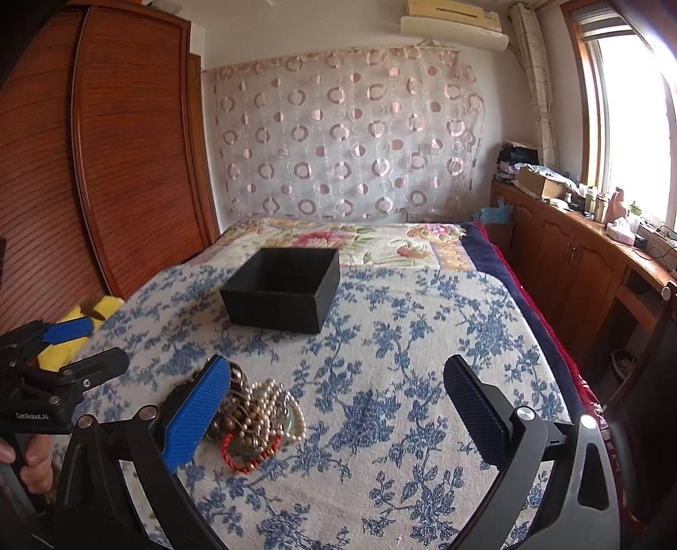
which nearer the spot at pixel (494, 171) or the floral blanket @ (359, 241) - the floral blanket @ (359, 241)
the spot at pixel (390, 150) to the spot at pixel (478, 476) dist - 7 feet
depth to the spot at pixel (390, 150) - 6 feet
